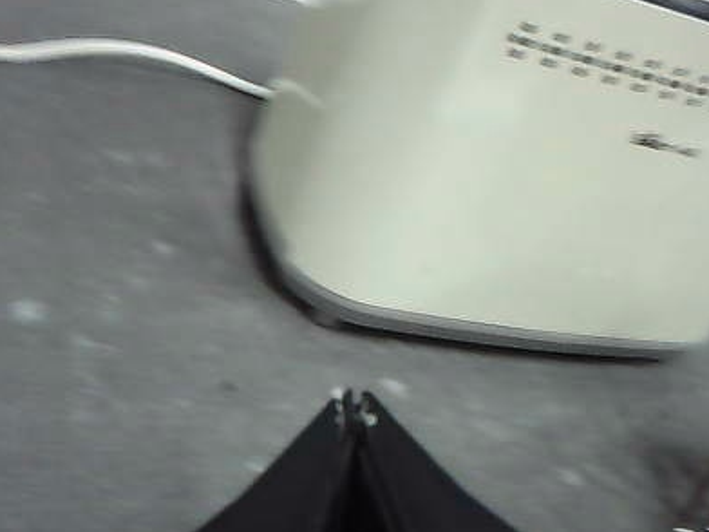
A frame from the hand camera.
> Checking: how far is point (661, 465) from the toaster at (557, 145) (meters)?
0.153
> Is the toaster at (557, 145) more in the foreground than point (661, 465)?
yes
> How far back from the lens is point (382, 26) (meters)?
0.285
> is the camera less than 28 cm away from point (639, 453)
no
